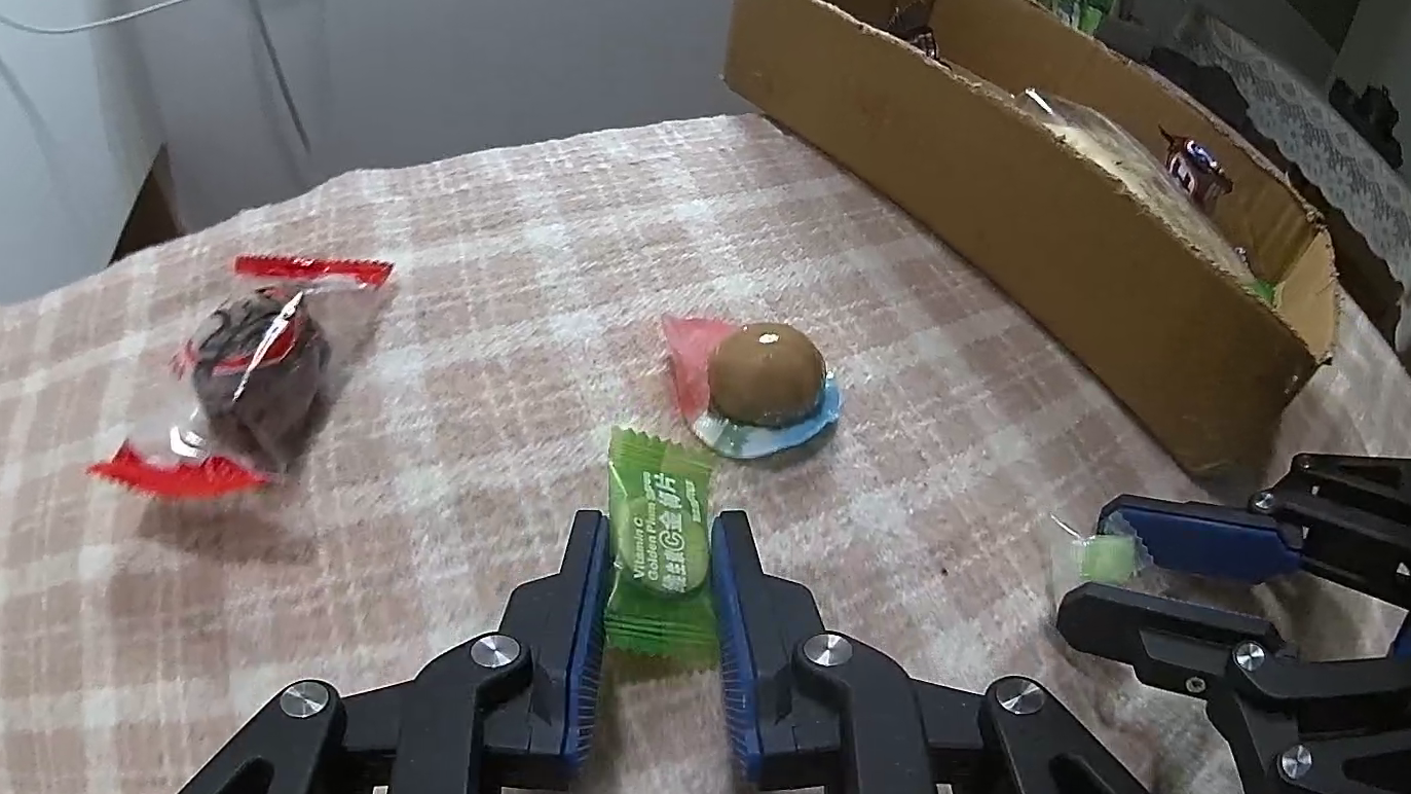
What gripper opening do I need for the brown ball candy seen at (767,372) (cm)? 2.8
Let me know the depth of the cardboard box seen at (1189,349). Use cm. 13.2
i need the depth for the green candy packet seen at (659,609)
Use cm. 10.6
